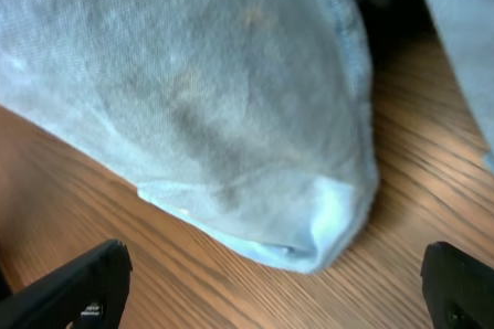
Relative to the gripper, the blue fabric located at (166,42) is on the left.
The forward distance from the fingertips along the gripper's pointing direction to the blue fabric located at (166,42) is 3.6 centimeters.
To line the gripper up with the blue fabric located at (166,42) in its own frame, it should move 3.3 centimeters left and 5.0 centimeters up.
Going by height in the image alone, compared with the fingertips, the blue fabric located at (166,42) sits higher.
